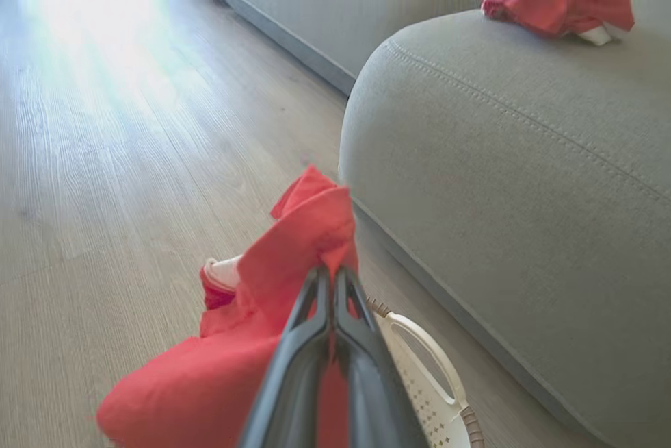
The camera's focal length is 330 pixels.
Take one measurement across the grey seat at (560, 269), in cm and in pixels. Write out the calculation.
Physical size ~ 42.7 cm
Edge pixels: (560, 40), (560, 417)
Apparent size = 417 - 40 = 377 px
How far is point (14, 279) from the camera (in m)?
0.537
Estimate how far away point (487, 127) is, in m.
0.327
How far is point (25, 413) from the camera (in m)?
0.412
